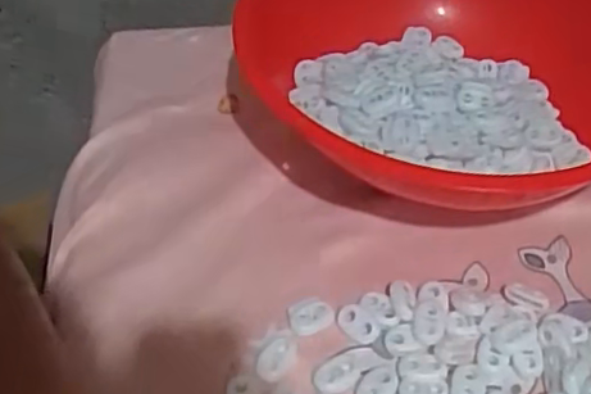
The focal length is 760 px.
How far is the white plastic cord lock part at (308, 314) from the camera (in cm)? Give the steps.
Edge pixels: (287, 316), (334, 316)
Actual span ≈ 2.3 cm
Span in pixels = 334 − 287 = 47 px
Distance = focal length × actual span / span in pixels = 760 × 2.3 / 47 = 37.2 cm
